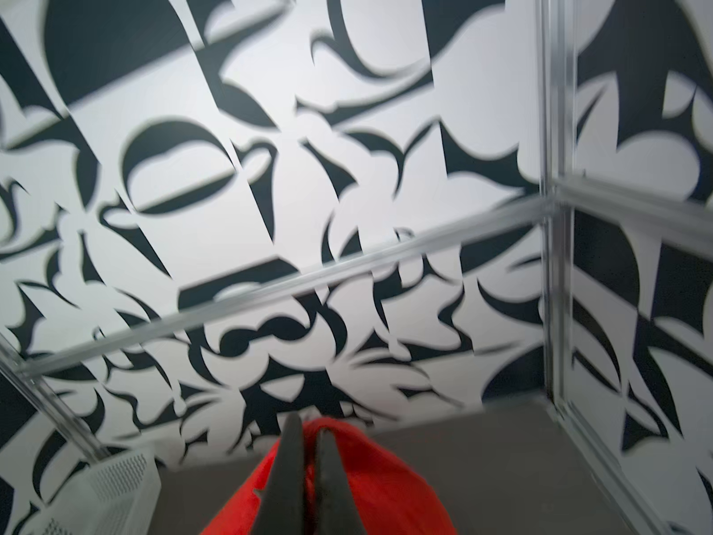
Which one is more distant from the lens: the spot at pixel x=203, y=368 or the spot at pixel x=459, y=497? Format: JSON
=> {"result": "spot at pixel x=203, y=368"}
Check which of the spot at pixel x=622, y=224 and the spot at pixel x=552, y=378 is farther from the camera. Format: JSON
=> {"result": "spot at pixel x=552, y=378"}
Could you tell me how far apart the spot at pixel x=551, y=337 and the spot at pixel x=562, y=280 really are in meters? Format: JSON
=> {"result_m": 0.130}
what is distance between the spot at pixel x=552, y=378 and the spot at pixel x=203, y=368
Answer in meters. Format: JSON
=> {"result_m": 0.793}
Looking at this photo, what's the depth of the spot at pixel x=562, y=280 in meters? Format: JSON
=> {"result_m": 0.593}
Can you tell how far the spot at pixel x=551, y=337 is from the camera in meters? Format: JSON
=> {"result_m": 0.657}
